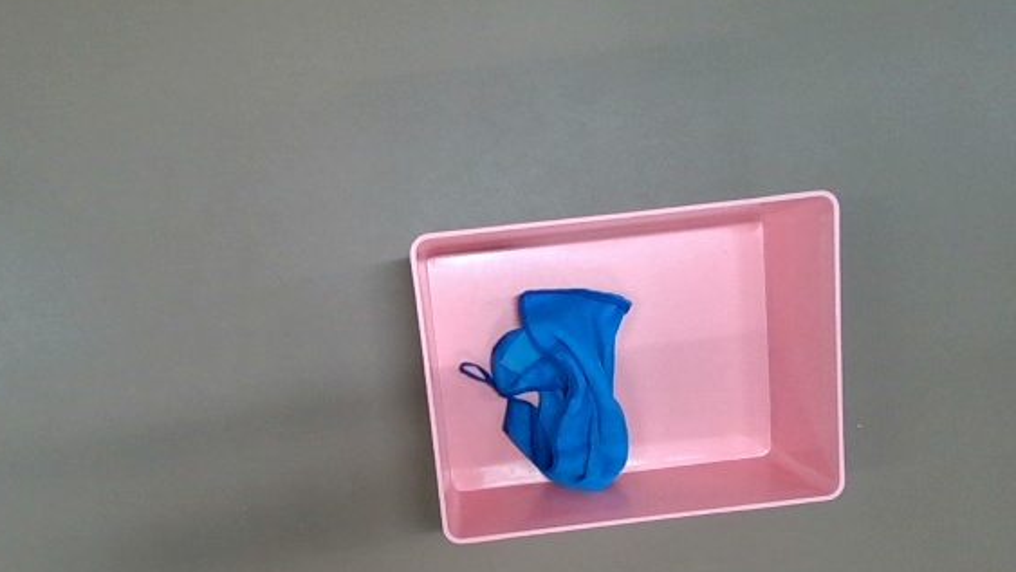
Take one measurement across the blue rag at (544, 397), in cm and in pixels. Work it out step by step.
Physical size ≈ 15.9 cm
Edges: (544, 473), (546, 290)
Apparent size = √((546 − 544)² + (473 − 290)²) = 183 px
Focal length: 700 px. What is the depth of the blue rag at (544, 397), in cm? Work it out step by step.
Distance from the camera = focal length × physical size ÷ apparent size = 700 × 15.9 ÷ 183 = 60.8 cm
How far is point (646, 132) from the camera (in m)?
0.598
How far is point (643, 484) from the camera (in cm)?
62.0
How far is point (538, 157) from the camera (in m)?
0.601
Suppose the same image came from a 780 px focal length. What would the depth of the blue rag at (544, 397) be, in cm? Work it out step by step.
Distance from the camera = focal length × physical size ÷ apparent size = 780 × 15.9 ÷ 183 = 67.8 cm
